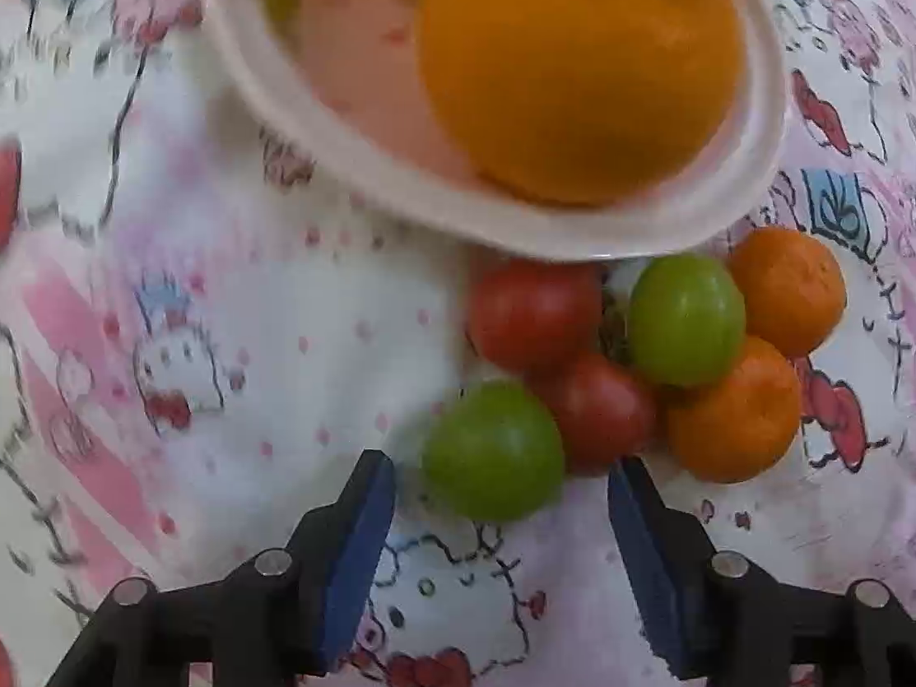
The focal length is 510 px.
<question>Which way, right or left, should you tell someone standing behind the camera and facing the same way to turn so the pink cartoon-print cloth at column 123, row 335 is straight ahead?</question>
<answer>left</answer>
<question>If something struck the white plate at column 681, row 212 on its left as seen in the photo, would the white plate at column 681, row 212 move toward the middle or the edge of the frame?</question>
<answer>the edge</answer>
